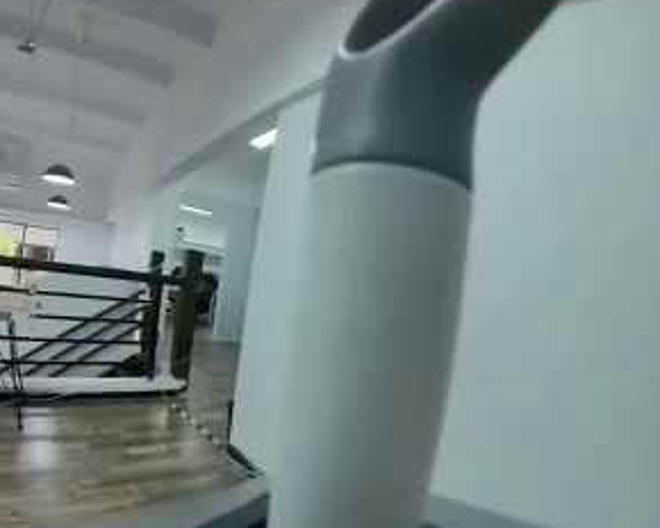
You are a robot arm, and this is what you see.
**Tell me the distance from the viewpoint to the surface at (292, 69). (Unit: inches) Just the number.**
71.9

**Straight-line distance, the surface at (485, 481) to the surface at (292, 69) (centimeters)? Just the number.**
209.8

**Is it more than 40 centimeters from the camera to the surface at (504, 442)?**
Yes

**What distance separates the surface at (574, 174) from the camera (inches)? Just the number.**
32.2

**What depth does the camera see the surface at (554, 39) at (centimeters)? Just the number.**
88.9

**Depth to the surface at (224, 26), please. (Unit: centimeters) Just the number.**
302.8

